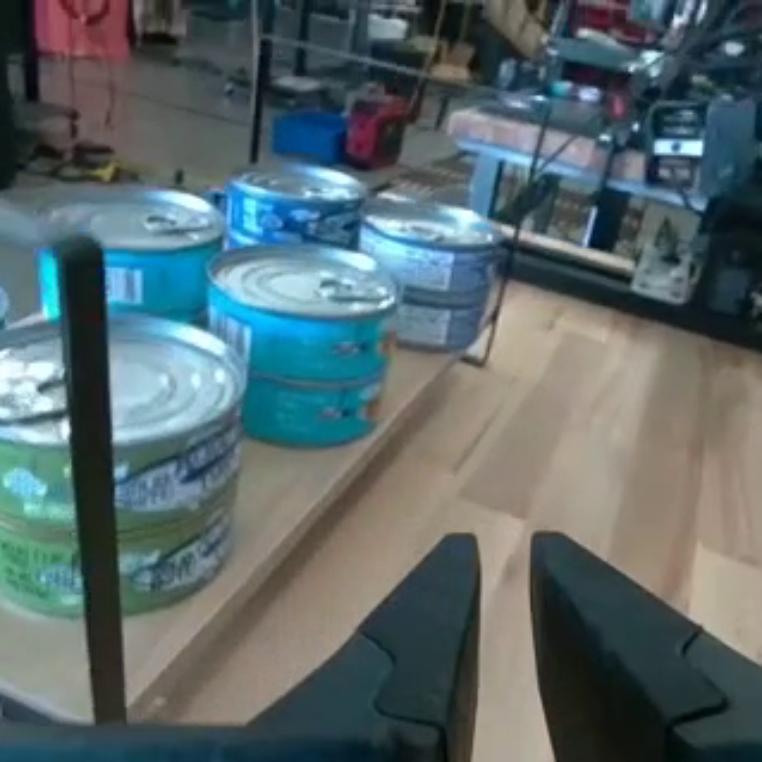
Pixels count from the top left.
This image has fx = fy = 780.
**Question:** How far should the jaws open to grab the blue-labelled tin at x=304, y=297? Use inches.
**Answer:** About 3.0 in

